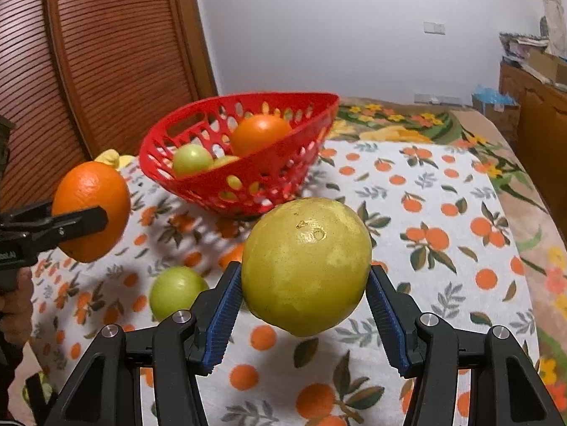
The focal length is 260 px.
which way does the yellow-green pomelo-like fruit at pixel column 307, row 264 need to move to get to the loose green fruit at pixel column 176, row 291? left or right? Left
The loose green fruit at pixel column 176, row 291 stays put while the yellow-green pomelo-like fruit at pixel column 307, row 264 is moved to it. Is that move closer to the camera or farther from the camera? Farther
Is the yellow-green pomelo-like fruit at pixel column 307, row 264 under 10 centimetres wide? Yes
